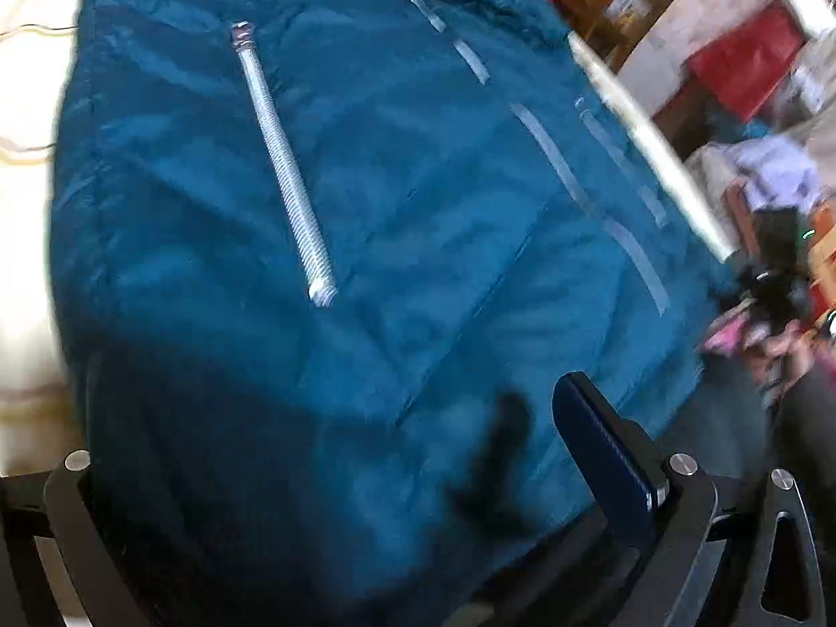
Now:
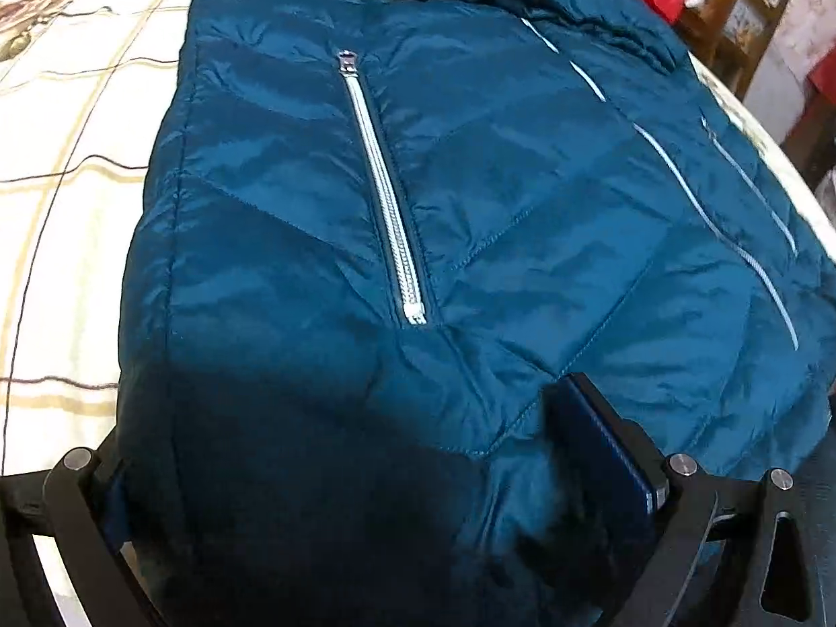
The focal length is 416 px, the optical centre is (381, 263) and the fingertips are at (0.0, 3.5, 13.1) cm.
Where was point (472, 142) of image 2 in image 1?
[364, 121]
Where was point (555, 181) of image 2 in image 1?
[441, 161]
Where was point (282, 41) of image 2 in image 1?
[178, 9]
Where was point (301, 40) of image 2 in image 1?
[197, 9]
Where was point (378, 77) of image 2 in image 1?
[271, 52]
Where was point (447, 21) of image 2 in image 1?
out of view
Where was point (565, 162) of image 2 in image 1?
[450, 142]
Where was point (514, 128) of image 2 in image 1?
[403, 107]
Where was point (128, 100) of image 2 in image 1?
[19, 71]
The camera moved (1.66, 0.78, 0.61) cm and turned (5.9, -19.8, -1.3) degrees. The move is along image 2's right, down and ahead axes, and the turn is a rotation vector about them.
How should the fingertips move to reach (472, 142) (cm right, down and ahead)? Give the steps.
Match in image 1: (364, 121)
Lens distortion: too large to triangulate
Depth ≈ 17.3 cm
Right of the camera ≈ 4.0 cm
Down from the camera ≈ -5.3 cm
From the fingertips = (right, down, depth) − fingertips = (4.0, -5.3, 17.3) − (0.0, 3.5, 13.1) = (4.0, -8.8, 4.2) cm
Between the fingers? no
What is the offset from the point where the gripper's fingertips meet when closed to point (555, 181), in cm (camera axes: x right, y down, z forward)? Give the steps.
Match in image 1: (441, 161)
Lens distortion: too large to triangulate
Depth ≈ 16.5 cm
Right of the camera ≈ 7.5 cm
Down from the camera ≈ -3.5 cm
From the fingertips = (right, down, depth) − fingertips = (7.5, -3.5, 16.5) − (0.0, 3.5, 13.1) = (7.5, -7.0, 3.4) cm
Between the fingers? no
